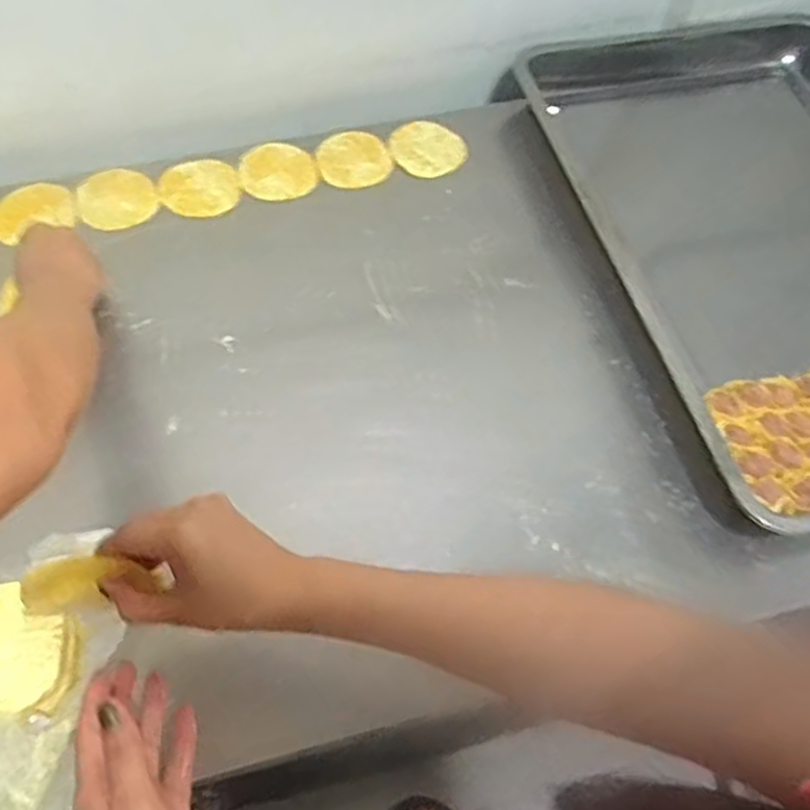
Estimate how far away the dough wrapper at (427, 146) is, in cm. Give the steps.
Opposite edges: (388, 149), (467, 149)
Real size ≈ 8.9 cm
Size in pixels = 467 − 388 = 79 px
Focal length ≈ 780 px
Distance from the camera = focal length × real size / size in pixels = 780 × 8.9 / 79 = 87.9 cm
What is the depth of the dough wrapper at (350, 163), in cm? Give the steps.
Opposite edges: (315, 161), (393, 161)
Real size ≈ 8.6 cm
Size in pixels = 393 − 315 = 78 px
Distance from the camera = focal length × real size / size in pixels = 780 × 8.6 / 78 = 86.0 cm
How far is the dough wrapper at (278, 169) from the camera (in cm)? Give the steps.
Opposite edges: (237, 172), (318, 172)
Real size ≈ 8.8 cm
Size in pixels = 318 − 237 = 81 px
Distance from the camera = focal length × real size / size in pixels = 780 × 8.8 / 81 = 84.7 cm
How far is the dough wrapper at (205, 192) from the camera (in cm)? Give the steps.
Opposite edges: (157, 189), (241, 189)
Real size ≈ 9.0 cm
Size in pixels = 241 − 157 = 84 px
Distance from the camera = focal length × real size / size in pixels = 780 × 9.0 / 84 = 83.6 cm
